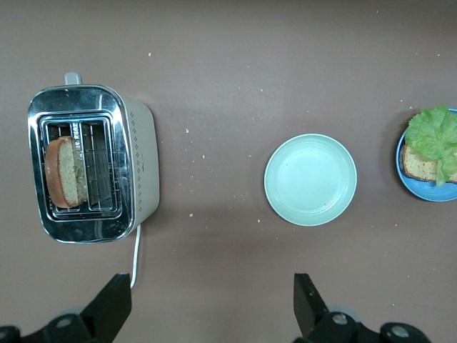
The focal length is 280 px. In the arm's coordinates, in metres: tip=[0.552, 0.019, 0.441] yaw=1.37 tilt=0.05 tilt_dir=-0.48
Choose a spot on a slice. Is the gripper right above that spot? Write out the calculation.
Slice: pixel (64, 167)
Spot straight below the gripper: (228, 176)
Offset right in the picture ≈ -0.228 m
Offset up in the picture ≈ 0.047 m
Picture right, in the arm's axes = (cos(yaw), sin(yaw)) = (cos(1.37), sin(1.37)) = (0.199, 0.980)
Picture up, in the arm's axes = (-sin(yaw), cos(yaw)) = (-0.980, 0.199)
Move = offset right × picture right + offset up × picture up = -0.228 × (0.199, 0.980) + 0.047 × (-0.980, 0.199) = (-0.091, -0.214) m
New position = tip + move = (0.552, 0.019) + (-0.091, -0.214) = (0.461, -0.195) m
Length of the move = √((-0.091)² + (-0.214)²) = 0.233 m
Lined up (within 0.02 m)? 0.233 ≥ 0.02, so no
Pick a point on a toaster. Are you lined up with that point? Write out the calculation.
Toaster: pixel (110, 125)
Spot straight below the gripper: (228, 176)
Offset right in the picture ≈ -0.173 m
Offset up in the picture ≈ 0.106 m
Picture right, in the arm's axes = (cos(yaw), sin(yaw)) = (cos(1.37), sin(1.37)) = (0.199, 0.980)
Picture up, in the arm's axes = (-sin(yaw), cos(yaw)) = (-0.980, 0.199)
Move = offset right × picture right + offset up × picture up = -0.173 × (0.199, 0.980) + 0.106 × (-0.980, 0.199) = (-0.138, -0.148) m
New position = tip + move = (0.552, 0.019) + (-0.138, -0.148) = (0.414, -0.129) m
Length of the move = √((-0.138)² + (-0.148)²) = 0.202 m
Lined up (within 0.02 m)? 0.202 ≥ 0.02, so no
